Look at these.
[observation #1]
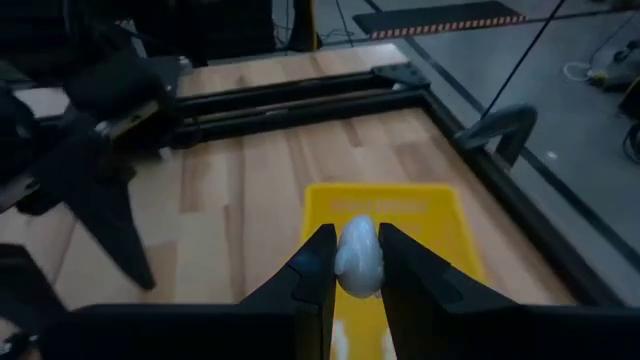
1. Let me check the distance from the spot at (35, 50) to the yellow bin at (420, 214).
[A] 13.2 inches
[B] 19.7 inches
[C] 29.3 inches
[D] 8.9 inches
A
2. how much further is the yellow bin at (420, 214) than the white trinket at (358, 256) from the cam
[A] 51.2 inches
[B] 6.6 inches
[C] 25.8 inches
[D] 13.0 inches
B
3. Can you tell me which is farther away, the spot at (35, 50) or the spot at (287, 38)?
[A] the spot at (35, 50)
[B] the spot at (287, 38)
B
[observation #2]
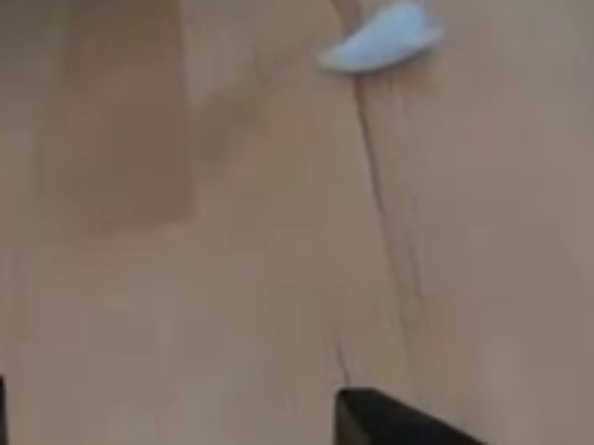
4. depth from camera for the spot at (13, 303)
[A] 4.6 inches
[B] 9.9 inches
B
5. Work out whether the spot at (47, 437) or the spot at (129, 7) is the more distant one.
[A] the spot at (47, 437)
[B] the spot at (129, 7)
B
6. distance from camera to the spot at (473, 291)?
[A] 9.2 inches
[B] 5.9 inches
A
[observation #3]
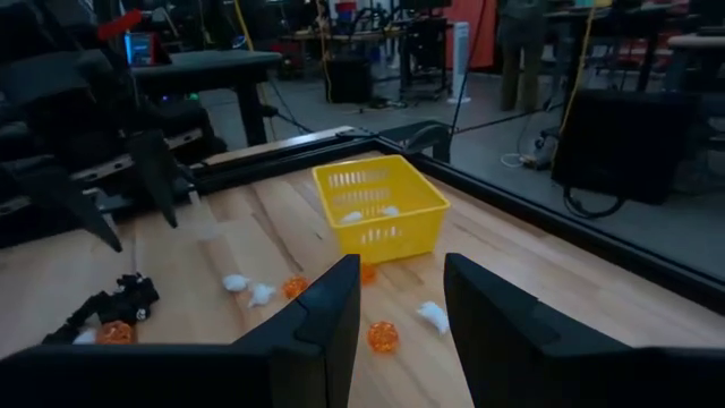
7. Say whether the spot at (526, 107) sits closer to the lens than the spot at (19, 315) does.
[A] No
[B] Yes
A
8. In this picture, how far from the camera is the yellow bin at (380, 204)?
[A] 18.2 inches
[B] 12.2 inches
A
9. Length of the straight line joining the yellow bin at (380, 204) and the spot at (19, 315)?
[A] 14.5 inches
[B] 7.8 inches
A
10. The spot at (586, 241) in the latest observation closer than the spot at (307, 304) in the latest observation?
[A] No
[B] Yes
A
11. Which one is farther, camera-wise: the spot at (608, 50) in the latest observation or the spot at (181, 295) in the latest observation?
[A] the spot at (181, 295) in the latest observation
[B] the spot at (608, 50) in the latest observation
B
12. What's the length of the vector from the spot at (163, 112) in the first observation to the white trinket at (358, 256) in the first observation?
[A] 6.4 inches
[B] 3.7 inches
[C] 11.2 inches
A
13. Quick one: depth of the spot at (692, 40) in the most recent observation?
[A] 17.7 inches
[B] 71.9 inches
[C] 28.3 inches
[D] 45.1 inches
B
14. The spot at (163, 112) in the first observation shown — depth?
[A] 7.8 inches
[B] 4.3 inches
A
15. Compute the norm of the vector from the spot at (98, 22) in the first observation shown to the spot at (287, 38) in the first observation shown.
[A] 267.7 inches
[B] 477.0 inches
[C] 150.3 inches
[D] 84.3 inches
D
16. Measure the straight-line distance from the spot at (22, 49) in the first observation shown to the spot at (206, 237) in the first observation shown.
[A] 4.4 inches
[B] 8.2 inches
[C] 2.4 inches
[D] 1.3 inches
B
